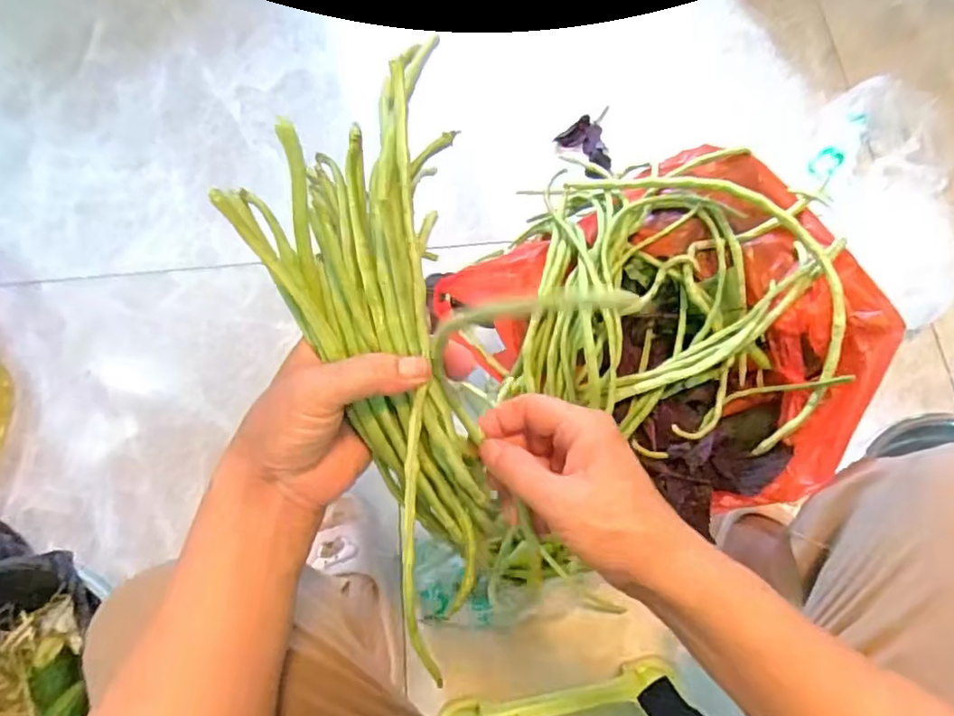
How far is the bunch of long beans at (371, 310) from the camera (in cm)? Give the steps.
Opposite edges: (435, 38), (439, 679)
Actual size ≈ 33.3 cm
Size in pixels = √((439 − 435)² + (679 − 38)²) = 641 px
Focal length ≈ 610 px
Depth = focal length × actual size / size in pixels = 610 × 33.3 / 641 = 31.7 cm
